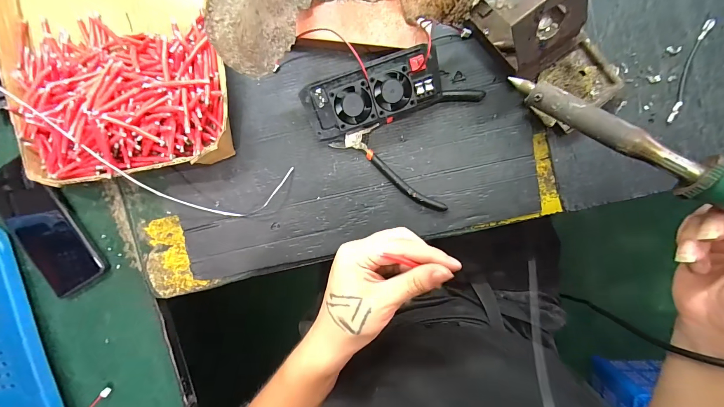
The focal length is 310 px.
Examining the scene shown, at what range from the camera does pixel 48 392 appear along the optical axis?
15.12 inches

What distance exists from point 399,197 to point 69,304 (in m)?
0.433

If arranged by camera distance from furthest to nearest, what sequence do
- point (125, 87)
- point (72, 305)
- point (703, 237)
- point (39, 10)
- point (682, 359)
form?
point (72, 305), point (39, 10), point (125, 87), point (682, 359), point (703, 237)

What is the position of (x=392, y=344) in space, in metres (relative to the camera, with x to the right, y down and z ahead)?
(0.036, 0.166, 0.364)

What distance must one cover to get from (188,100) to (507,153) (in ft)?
1.098

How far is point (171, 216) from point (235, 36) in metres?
0.237

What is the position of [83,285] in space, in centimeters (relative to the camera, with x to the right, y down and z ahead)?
(-34.9, 10.3, 39.0)

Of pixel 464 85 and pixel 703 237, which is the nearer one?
pixel 703 237

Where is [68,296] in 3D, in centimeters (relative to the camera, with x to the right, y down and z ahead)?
(-36.7, 11.7, 38.8)

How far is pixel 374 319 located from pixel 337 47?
0.278 m

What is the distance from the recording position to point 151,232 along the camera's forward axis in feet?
1.219

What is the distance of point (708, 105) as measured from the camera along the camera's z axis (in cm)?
31.5

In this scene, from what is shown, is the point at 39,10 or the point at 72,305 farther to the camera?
the point at 72,305

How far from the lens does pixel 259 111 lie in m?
0.347

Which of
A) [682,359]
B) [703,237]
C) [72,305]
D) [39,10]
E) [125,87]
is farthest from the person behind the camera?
[72,305]

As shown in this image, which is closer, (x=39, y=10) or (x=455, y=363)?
(x=455, y=363)

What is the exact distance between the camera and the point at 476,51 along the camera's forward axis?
32.8cm

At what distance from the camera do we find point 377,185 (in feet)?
1.155

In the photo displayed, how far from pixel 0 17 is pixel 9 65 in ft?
0.167

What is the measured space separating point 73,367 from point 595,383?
1.450 meters

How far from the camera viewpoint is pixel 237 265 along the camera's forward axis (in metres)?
0.366

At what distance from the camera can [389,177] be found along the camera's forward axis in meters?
0.344

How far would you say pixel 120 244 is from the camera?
1.247ft
